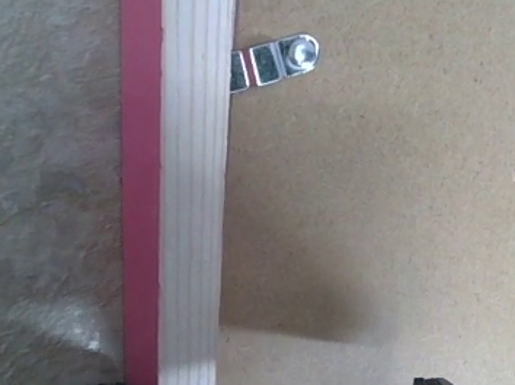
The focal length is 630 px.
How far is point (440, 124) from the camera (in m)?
0.147
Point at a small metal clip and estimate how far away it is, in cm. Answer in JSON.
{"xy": [284, 57], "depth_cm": 12.8}
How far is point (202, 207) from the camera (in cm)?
12.9
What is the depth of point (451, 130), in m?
0.149
